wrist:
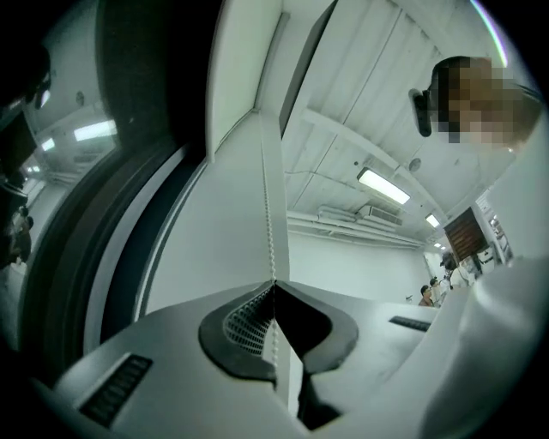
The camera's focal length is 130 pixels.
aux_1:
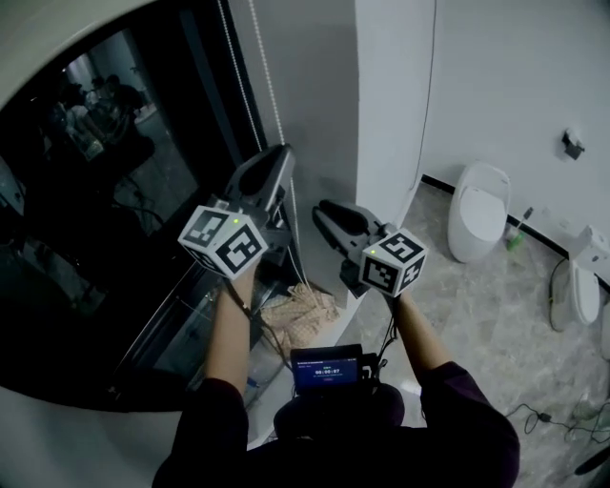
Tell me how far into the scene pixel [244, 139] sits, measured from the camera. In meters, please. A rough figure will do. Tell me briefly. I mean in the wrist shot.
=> 0.50 m from the camera.
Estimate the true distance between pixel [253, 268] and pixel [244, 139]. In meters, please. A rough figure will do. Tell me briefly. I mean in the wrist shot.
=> The distance is about 0.52 m.
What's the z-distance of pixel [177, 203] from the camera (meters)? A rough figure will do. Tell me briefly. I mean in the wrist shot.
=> Pixel [177, 203] sits about 0.22 m away.
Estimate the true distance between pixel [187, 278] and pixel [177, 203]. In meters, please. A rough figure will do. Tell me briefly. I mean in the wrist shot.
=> I get 0.14 m.
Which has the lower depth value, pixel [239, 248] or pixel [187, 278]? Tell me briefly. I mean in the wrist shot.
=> Pixel [187, 278] is nearer.
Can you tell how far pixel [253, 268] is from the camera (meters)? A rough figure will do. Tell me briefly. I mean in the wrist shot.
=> 0.22 m or so.
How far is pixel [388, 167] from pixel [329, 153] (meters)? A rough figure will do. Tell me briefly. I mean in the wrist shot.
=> roughly 1.03 m
